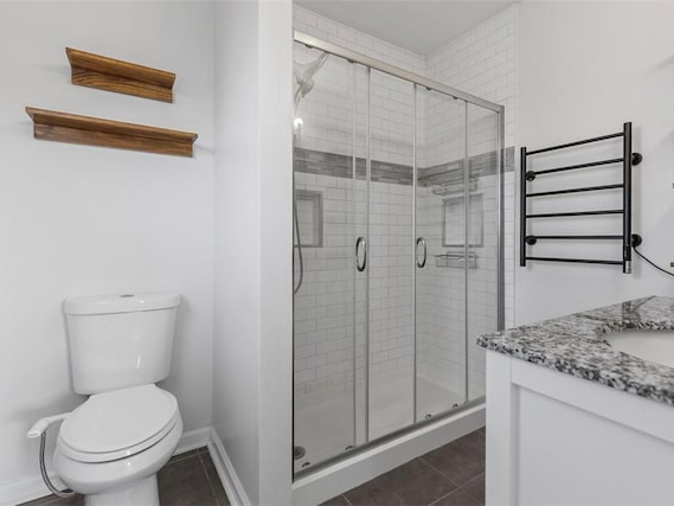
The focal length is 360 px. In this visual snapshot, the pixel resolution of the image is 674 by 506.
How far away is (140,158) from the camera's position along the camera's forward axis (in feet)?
6.17

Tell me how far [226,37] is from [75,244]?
4.02 ft

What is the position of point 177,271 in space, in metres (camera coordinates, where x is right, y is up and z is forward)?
(-0.85, -0.10, 1.98)

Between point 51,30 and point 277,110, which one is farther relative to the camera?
point 51,30

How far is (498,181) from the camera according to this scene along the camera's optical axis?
7.61ft

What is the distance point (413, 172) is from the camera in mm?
2056

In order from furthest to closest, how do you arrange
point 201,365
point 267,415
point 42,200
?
point 201,365, point 42,200, point 267,415

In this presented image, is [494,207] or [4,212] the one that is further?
[494,207]

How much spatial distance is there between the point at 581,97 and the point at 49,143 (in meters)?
2.65

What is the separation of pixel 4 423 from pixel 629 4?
3.45 m

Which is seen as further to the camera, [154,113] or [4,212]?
[154,113]

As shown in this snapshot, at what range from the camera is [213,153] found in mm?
2051

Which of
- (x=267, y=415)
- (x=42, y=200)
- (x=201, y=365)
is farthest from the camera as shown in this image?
(x=201, y=365)

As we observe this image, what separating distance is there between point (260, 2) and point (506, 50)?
68.1 inches

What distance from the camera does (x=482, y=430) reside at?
2.13m

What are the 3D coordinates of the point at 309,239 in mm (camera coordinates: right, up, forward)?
(-124, 61, 1706)

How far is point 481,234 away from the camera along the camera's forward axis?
7.46 ft

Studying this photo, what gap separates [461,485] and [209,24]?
2.73 meters

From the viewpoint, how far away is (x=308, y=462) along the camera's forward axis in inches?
62.6

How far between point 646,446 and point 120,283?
2.04 metres

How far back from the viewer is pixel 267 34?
1.35 metres

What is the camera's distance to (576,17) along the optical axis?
1.91 metres

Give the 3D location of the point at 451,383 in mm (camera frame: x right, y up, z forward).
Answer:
(716, -808, 2209)
